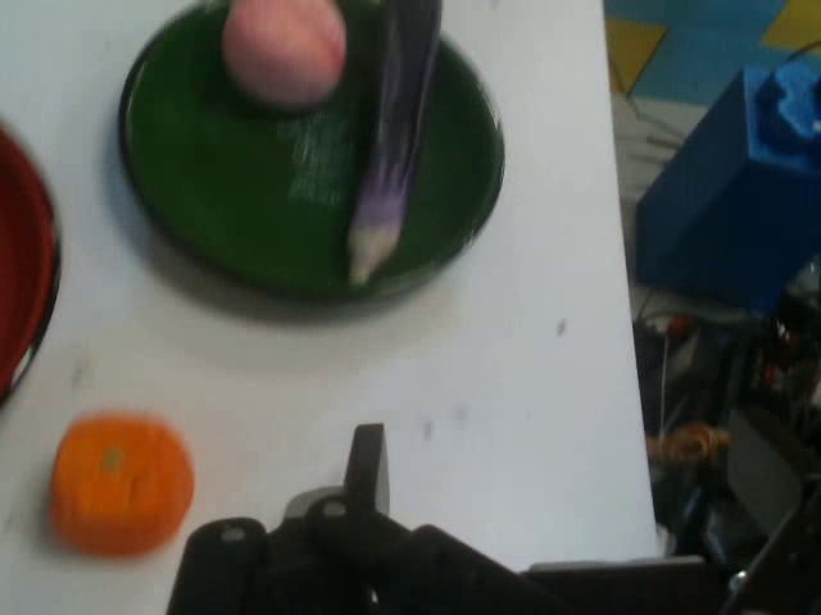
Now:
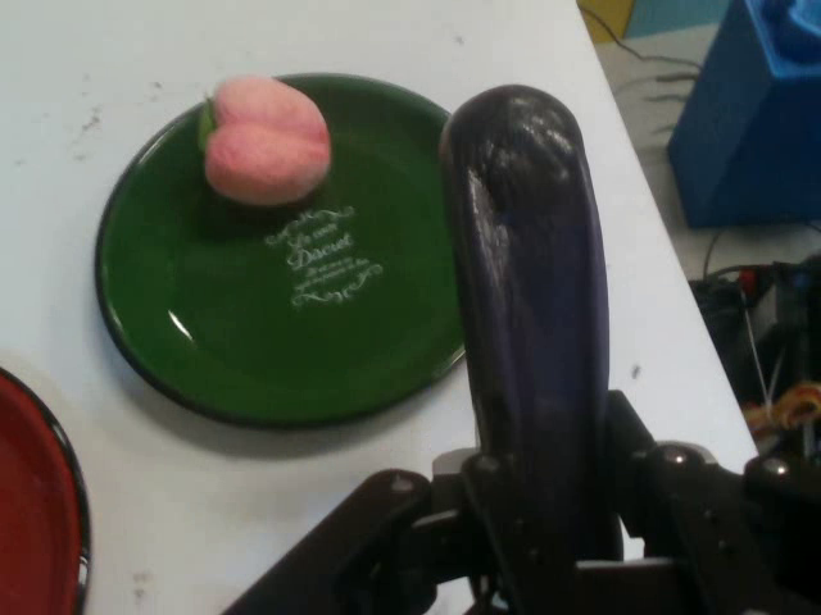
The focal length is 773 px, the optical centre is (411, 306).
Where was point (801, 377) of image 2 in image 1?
[696, 418]
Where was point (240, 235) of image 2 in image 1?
[255, 119]
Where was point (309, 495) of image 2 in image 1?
[257, 352]
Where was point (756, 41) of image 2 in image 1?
[743, 123]
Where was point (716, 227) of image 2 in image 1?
[659, 285]
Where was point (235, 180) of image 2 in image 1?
[268, 66]
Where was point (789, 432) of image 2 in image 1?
[673, 466]
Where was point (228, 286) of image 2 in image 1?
[233, 158]
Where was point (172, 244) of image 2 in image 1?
[192, 107]
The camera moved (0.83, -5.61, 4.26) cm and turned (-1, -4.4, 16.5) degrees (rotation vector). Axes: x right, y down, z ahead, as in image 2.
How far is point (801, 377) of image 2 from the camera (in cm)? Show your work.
In image 1: (696, 418)
Lens distortion: small
With the camera's turn undone = (696, 418) rotated by (1, 4.4, -16.5) degrees = (783, 311)
Parallax in y = 311 - 377 = -66 px
Pixels from centre = 311 - 306 = 5 px
Depth = (focal length * move down - pixels from centre * move ahead) / parallax = (773 * (-5.61) - 5 * 4.26) / (-66) = (-4336.53 - 21.3) / (-66) = -4357.83 / (-66) = 66.0 cm
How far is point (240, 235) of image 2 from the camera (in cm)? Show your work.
In image 1: (255, 119)
Lens distortion: small
With the camera's turn undone = (255, 119) rotated by (1, 4.4, -16.5) degrees = (267, 151)
Parallax in y = 151 - 235 = -84 px
Pixels from centre = 151 - 306 = -155 px
Depth = (focal length * move down - pixels from centre * move ahead) / parallax = (773 * (-5.61) - (-155) * 4.26) / (-84) = (-4336.53 - (-660.3)) / (-84) = -3676.23 / (-84) = 43.8 cm
